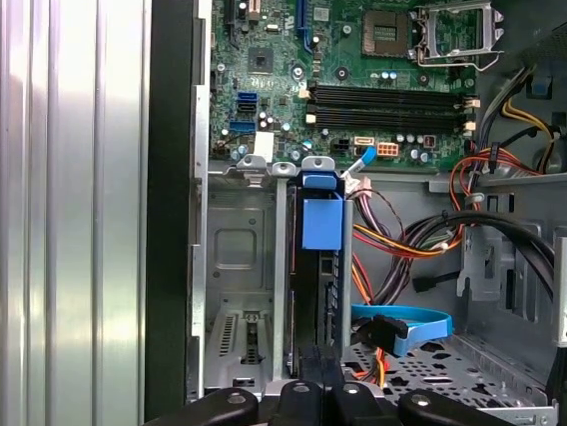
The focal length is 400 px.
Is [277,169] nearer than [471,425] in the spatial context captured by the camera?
No

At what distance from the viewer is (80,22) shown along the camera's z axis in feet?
1.139

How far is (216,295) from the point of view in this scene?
35.8 centimetres

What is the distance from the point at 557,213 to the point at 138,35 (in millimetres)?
365

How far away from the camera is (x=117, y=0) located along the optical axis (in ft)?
1.147

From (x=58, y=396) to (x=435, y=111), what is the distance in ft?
1.397

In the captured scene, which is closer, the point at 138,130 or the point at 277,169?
the point at 277,169

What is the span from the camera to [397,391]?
0.815 ft

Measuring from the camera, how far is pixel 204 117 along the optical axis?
192mm

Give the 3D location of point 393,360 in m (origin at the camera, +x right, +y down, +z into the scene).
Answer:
(0.084, 0.112, 0.300)

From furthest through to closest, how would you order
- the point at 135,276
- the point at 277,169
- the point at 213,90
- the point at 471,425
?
the point at 135,276
the point at 213,90
the point at 277,169
the point at 471,425

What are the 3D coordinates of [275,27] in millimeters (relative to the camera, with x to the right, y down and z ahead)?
(-7, -161, 340)

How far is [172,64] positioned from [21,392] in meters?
0.336

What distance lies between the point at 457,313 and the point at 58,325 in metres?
0.371

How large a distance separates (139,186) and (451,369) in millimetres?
296

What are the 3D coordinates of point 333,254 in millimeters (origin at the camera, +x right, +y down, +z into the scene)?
(27, 22, 213)

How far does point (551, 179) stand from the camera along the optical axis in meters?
0.259

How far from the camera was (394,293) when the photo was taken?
0.315 metres

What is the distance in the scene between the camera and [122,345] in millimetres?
358

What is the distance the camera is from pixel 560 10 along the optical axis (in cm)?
27.1

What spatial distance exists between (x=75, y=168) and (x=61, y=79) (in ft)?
0.261

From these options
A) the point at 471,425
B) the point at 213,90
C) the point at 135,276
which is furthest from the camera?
the point at 135,276

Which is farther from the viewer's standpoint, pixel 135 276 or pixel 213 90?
pixel 135 276
